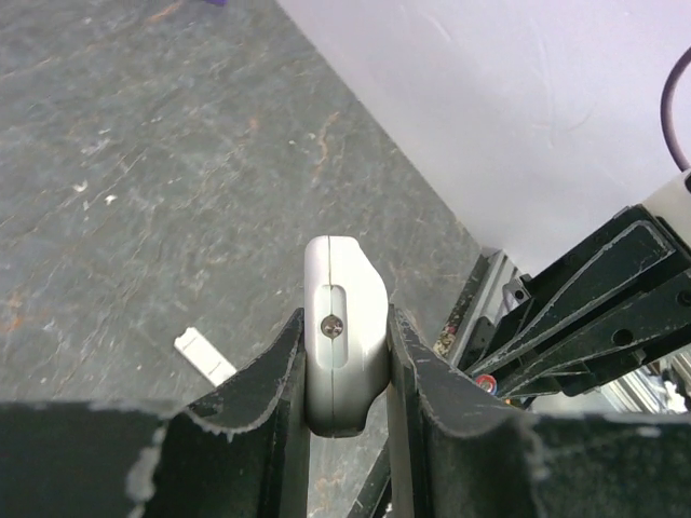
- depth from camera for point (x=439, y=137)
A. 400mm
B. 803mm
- B
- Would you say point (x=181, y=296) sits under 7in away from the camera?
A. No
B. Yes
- A
